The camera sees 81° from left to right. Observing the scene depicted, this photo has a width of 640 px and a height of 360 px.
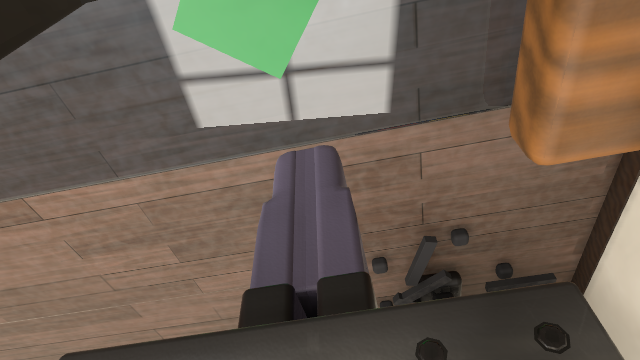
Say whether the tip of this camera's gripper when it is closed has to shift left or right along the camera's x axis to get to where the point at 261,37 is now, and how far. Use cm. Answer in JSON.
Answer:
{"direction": "left", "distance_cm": 4.0}

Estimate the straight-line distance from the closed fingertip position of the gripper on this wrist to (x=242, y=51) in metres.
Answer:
0.173

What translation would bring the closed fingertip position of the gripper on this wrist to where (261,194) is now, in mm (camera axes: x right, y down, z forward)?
(-227, 53, 1324)

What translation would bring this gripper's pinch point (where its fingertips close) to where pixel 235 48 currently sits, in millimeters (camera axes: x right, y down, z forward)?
(-59, -97, 133)

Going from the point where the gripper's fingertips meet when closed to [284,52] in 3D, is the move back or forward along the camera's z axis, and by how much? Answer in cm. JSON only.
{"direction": "forward", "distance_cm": 13.6}

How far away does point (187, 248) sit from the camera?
165.0cm

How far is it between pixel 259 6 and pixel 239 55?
3.7cm

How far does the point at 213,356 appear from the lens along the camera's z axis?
6.5 cm

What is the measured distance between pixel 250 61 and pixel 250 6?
0.038 metres

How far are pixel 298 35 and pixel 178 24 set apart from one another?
81 mm

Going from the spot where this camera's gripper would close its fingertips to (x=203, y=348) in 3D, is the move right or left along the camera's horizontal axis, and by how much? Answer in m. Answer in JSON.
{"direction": "left", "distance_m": 0.020}

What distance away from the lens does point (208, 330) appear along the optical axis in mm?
2122

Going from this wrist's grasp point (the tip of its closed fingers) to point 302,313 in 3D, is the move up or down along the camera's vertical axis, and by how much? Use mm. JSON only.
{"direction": "down", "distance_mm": 26}

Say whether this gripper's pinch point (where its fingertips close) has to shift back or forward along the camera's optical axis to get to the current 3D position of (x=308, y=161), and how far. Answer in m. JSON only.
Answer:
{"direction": "back", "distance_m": 0.018}

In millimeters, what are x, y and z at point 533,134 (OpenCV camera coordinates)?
(157, -34, 276)

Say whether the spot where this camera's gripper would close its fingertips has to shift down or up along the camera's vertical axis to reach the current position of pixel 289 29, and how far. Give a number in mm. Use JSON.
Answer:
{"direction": "up", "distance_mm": 107}

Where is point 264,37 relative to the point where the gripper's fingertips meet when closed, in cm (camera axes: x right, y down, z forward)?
(-3.8, -10.3, 12.8)

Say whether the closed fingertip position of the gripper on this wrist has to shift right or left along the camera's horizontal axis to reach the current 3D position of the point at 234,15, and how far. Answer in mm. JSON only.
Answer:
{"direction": "left", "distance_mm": 56}

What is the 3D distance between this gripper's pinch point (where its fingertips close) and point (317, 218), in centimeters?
3.8

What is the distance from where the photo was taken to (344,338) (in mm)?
62
